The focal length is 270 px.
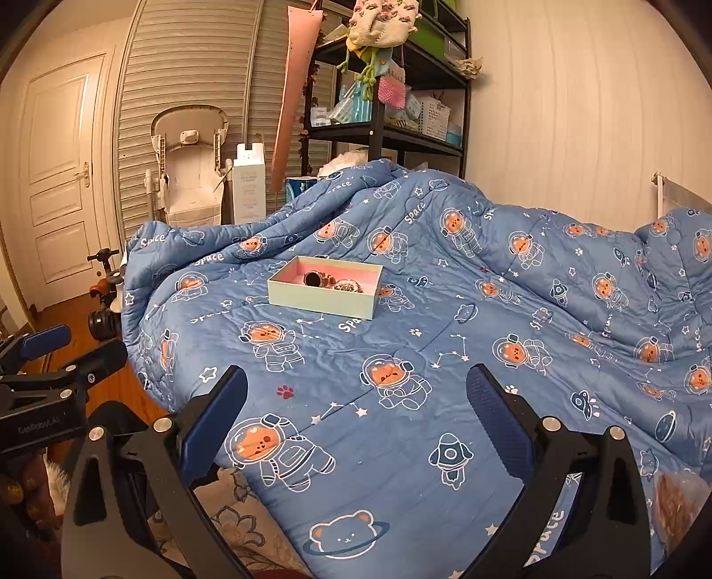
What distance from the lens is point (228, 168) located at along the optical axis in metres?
1.40

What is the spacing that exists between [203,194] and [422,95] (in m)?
1.51

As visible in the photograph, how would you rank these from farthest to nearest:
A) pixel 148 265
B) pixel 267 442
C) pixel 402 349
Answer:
pixel 148 265 > pixel 402 349 > pixel 267 442

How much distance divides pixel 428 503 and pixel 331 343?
27.1 centimetres

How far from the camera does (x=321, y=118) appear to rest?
1103 millimetres

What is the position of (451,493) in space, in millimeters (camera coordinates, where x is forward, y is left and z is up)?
(194, -91, -195)

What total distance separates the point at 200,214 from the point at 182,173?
0.32m

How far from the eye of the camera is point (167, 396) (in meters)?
0.39

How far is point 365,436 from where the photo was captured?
0.26 metres

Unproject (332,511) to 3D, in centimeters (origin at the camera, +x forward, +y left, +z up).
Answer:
(17.8, 2.0, -19.3)

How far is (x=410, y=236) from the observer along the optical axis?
676mm

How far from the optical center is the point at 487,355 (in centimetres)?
39.8

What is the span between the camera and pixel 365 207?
0.67 meters

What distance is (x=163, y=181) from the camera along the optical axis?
1.15m

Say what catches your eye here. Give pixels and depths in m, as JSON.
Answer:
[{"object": "blue astronaut-bear quilt", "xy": [445, 339], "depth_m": 0.439}, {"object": "open box", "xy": [324, 291], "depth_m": 0.471}, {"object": "black shelf rack", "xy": [398, 133], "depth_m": 0.976}]

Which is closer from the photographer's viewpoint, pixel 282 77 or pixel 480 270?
pixel 480 270

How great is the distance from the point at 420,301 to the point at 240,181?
2.298 feet

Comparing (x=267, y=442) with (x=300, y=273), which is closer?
(x=267, y=442)
